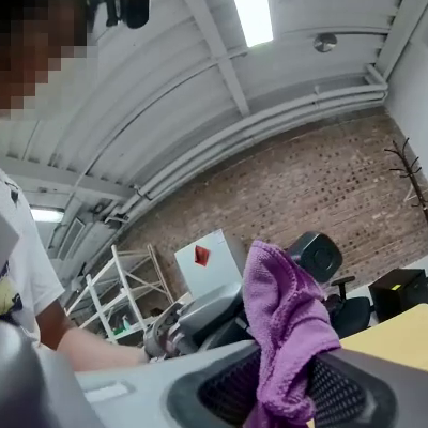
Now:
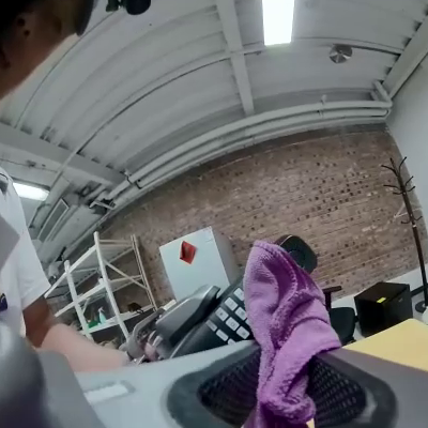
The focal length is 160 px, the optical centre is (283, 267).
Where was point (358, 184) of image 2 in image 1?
[364, 171]
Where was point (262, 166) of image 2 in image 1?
[265, 164]
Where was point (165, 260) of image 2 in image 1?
[181, 265]
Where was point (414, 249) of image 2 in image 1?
out of view
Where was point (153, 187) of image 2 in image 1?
[163, 197]
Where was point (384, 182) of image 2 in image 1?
[390, 166]
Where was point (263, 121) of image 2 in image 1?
[260, 120]
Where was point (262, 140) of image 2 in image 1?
[262, 139]
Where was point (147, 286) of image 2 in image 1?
[167, 291]
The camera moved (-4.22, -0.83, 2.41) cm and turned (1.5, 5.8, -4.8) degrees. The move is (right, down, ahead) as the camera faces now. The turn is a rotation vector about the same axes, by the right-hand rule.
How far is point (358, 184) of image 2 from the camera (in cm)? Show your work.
Same point in image 1: (364, 171)
Lens distortion: too large to triangulate
Depth: about 181.5 cm
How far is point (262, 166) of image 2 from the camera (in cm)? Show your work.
Same point in image 1: (265, 164)
Lens distortion: too large to triangulate
Depth: about 177.8 cm
